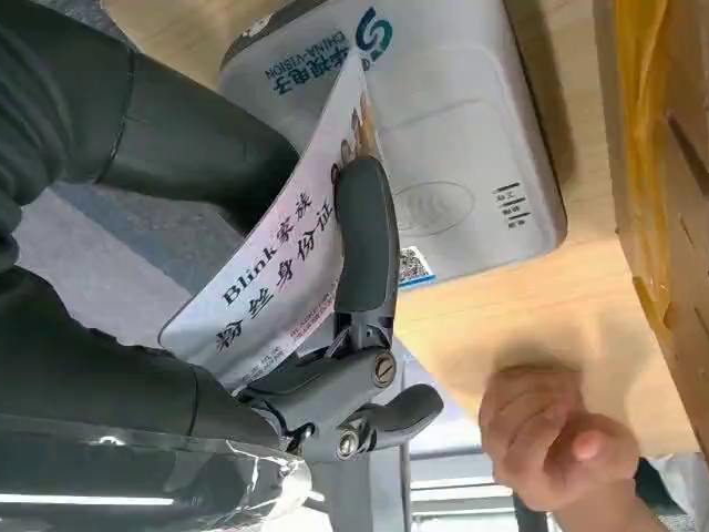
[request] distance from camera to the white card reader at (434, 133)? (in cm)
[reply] 14.4
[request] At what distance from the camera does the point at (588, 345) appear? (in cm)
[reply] 31.6
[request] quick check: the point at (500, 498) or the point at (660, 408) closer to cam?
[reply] point at (660, 408)
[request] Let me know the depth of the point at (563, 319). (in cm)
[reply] 28.9
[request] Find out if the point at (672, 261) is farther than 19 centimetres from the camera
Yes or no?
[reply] no
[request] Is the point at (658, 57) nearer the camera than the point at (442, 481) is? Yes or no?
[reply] yes
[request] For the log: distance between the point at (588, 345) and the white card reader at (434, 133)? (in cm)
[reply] 23.4
